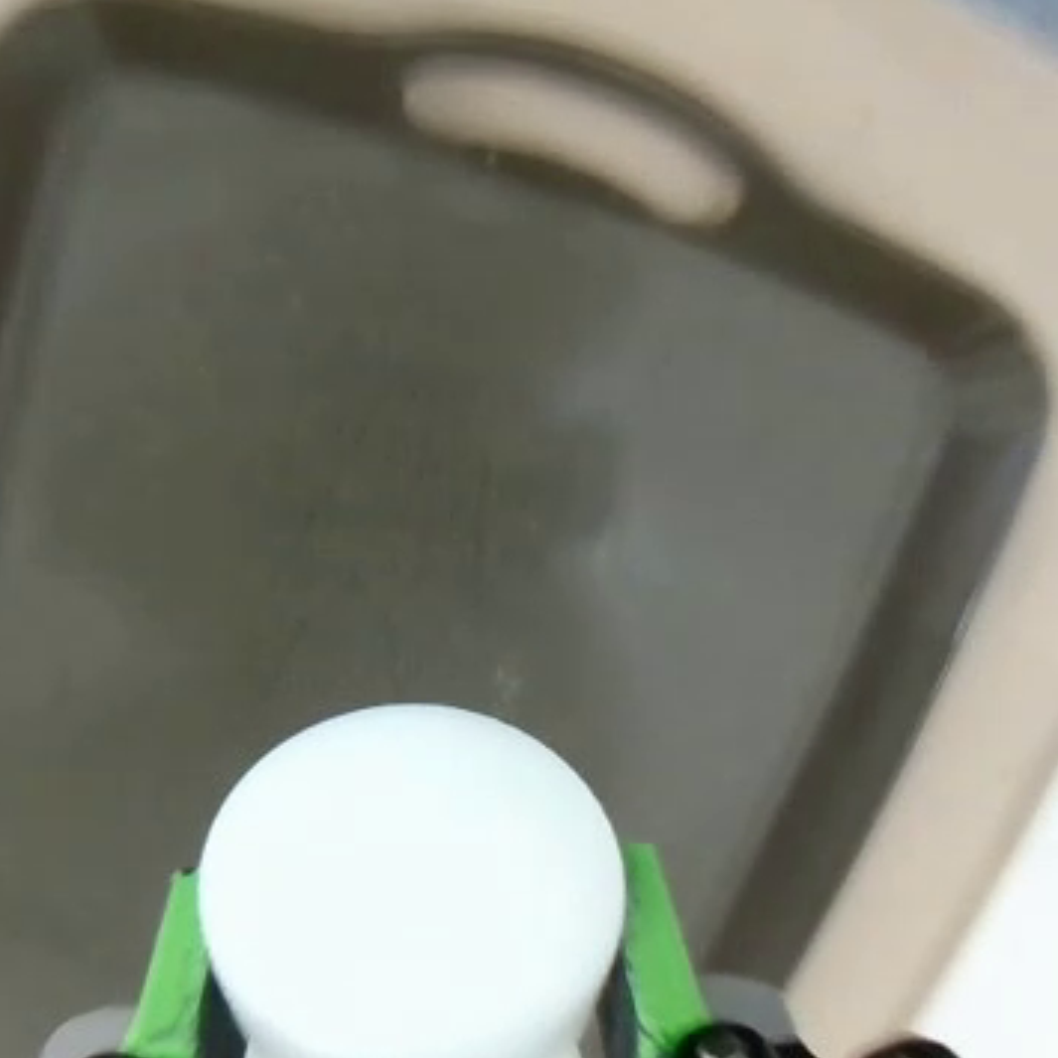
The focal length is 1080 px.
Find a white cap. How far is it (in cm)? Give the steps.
Location: (412, 898)
Endpoints: (201, 906), (624, 906)
Size in the image = 624 - 201 = 423 px
Actual size: about 5.2 cm
Depth = focal length * actual size / size in the image = 1080 * 5.2 / 423 = 13.3 cm
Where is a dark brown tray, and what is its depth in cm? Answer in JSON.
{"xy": [314, 406], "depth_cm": 27.1}
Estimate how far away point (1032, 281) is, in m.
0.262
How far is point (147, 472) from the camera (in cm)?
27.6
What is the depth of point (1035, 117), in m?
0.243
